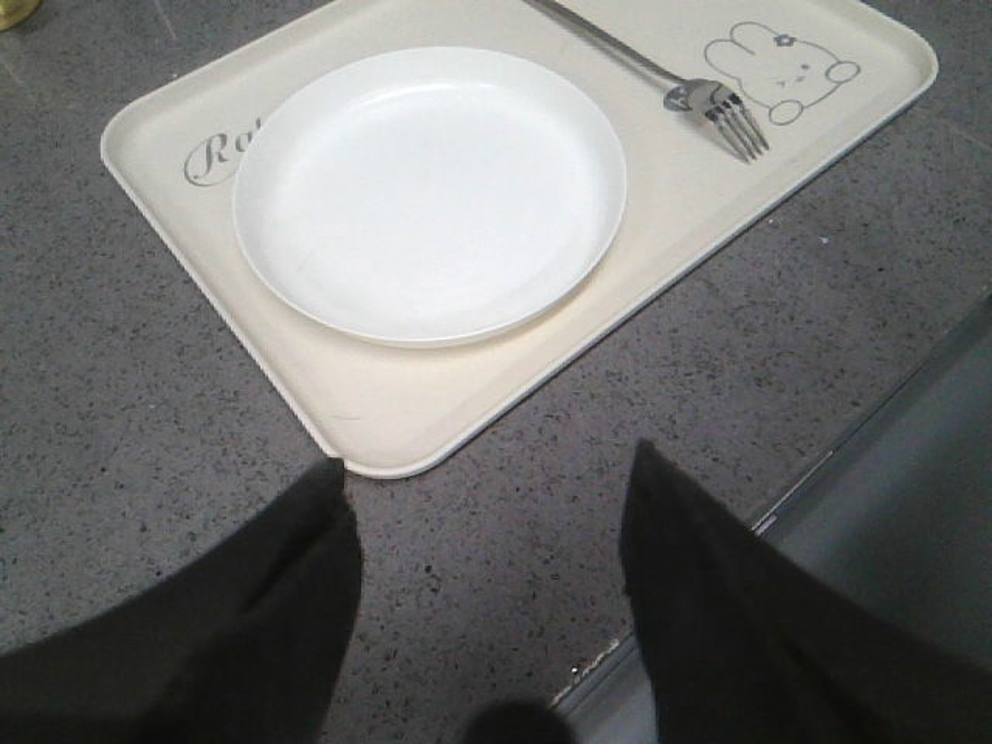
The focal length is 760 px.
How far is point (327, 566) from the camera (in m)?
0.10
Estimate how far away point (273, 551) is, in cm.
8.6
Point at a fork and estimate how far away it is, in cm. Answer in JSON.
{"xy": [704, 96], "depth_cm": 39.6}
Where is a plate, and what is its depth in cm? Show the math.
Pixel: (428, 194)
Opposite edges: (234, 196), (625, 196)
Size in the image = 625 - 234 = 391 px
Real size ≈ 18.3 cm
Depth = focal length · real size / size in the image = 760 · 18.3 / 391 = 35.6 cm
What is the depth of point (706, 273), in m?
0.34
